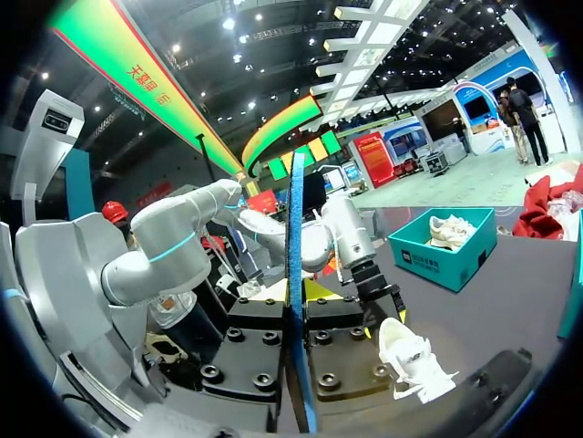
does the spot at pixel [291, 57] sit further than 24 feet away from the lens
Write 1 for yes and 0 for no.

0

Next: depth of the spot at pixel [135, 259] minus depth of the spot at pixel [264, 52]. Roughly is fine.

-14 feet

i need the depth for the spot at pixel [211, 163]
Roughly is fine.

25 feet

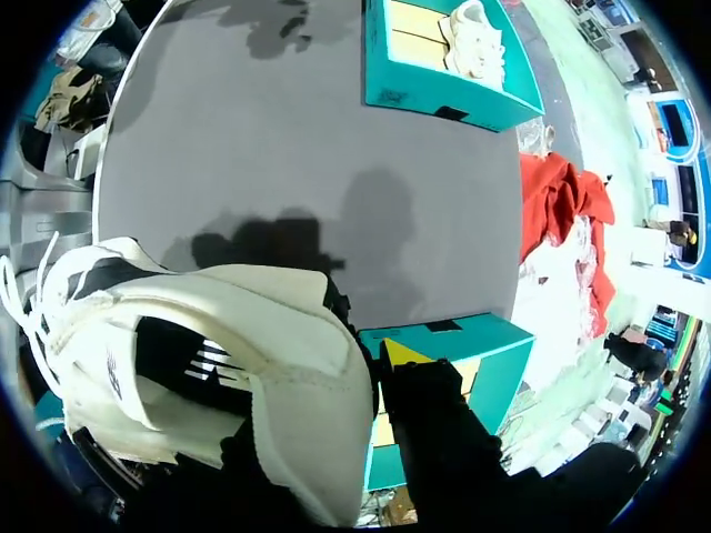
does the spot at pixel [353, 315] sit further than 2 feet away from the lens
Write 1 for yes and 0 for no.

0

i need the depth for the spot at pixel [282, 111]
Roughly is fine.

1 foot

